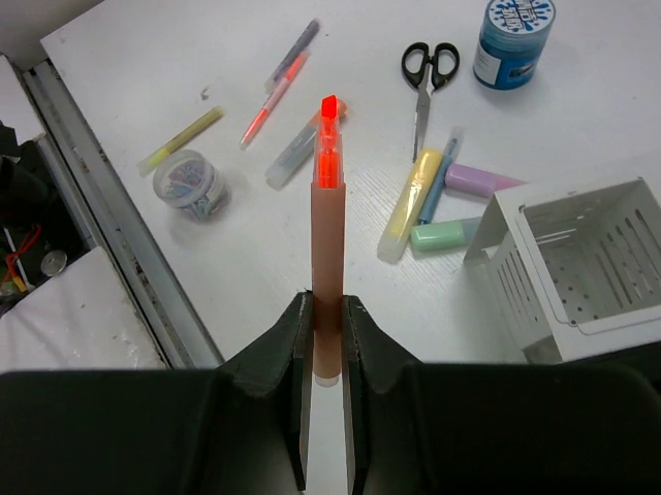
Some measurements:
Q: Report the point-to-point distance between the spot at (647, 195) and the uncapped orange marker at (327, 227). Answer in cm. Format: JSON
A: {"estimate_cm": 22.3}
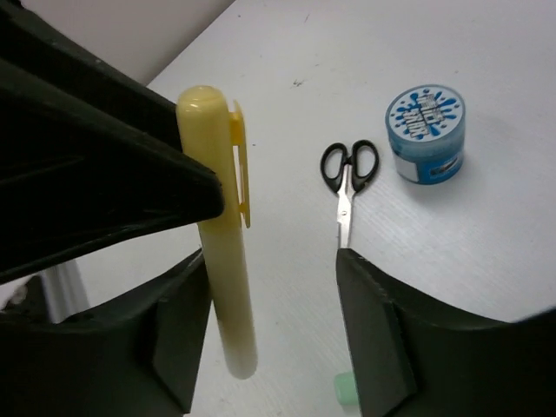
Q: Report the point-to-point distance between the spot at (259, 399) and the spot at (385, 336). Answer in cm. Format: JSON
A: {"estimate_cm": 27.5}
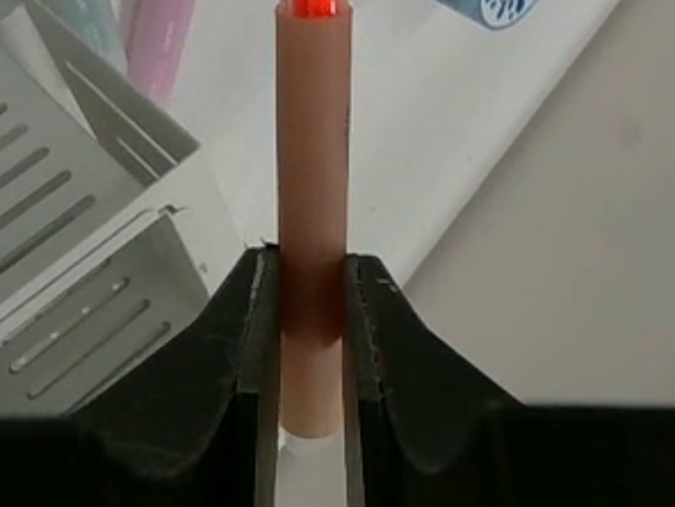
Q: Report the point-to-point distance between the spot at (293, 119) and the uncapped orange marker at (313, 149). Answer in cm. Format: JSON
A: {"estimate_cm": 0.5}
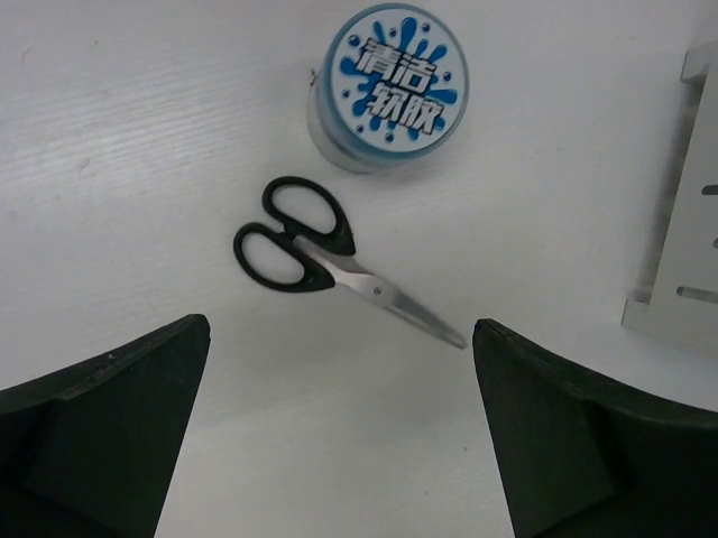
Q: Report the point-to-point distance between the spot at (263, 116) and the tin at (388, 84). Answer in cm. Format: JSON
A: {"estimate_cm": 8.6}
